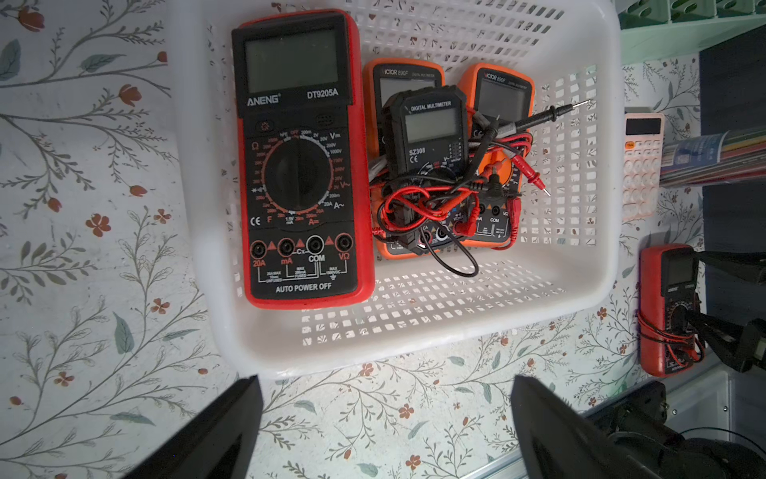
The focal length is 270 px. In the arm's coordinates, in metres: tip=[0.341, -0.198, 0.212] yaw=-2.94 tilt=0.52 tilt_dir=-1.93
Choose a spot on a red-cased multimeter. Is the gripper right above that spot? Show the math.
Red-cased multimeter: pixel (307, 233)
Where the gripper would land: (327, 284)
Error right in the picture ≈ -0.022 m
Error up in the picture ≈ 0.051 m
Picture right, in the arm's axes = (cos(yaw), sin(yaw)) = (cos(-2.94), sin(-2.94)) = (-0.980, -0.200)
Picture up, in the arm's axes = (-sin(yaw), cos(yaw)) = (0.200, -0.980)
Move = error right × picture right + error up × picture up = -0.022 × (-0.980, -0.200) + 0.051 × (0.200, -0.980) = (0.032, -0.046) m
Goal = tip + move = (0.341, -0.198) + (0.032, -0.046) = (0.373, -0.244) m
Distance to move = √(0.032² + (-0.046)²) = 0.056 m
Lined up (within 0.02 m)? 0.056 ≥ 0.02, so no
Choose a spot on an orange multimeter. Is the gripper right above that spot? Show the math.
Orange multimeter: pixel (392, 75)
Where the gripper would land: (327, 284)
Error right in the picture ≈ 0.054 m
Error up in the picture ≈ 0.183 m
Picture right, in the arm's axes = (cos(yaw), sin(yaw)) = (cos(-2.94), sin(-2.94)) = (-0.980, -0.200)
Picture up, in the arm's axes = (-sin(yaw), cos(yaw)) = (0.200, -0.980)
Move = error right × picture right + error up × picture up = 0.054 × (-0.980, -0.200) + 0.183 × (0.200, -0.980) = (-0.016, -0.190) m
Goal = tip + move = (0.341, -0.198) + (-0.016, -0.190) = (0.325, -0.388) m
Distance to move = √((-0.016)² + (-0.190)²) = 0.191 m
Lined up (within 0.02 m)? 0.191 ≥ 0.02, so no
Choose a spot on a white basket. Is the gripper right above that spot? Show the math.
White basket: pixel (554, 38)
Where the gripper would land: (327, 284)
Error right in the picture ≈ 0.214 m
Error up in the picture ≈ 0.228 m
Picture right, in the arm's axes = (cos(yaw), sin(yaw)) = (cos(-2.94), sin(-2.94)) = (-0.980, -0.200)
Picture up, in the arm's axes = (-sin(yaw), cos(yaw)) = (0.200, -0.980)
Move = error right × picture right + error up × picture up = 0.214 × (-0.980, -0.200) + 0.228 × (0.200, -0.980) = (-0.164, -0.266) m
Goal = tip + move = (0.341, -0.198) + (-0.164, -0.266) = (0.177, -0.464) m
Distance to move = √((-0.164)² + (-0.266)²) = 0.312 m
Lined up (within 0.02 m)? 0.312 ≥ 0.02, so no
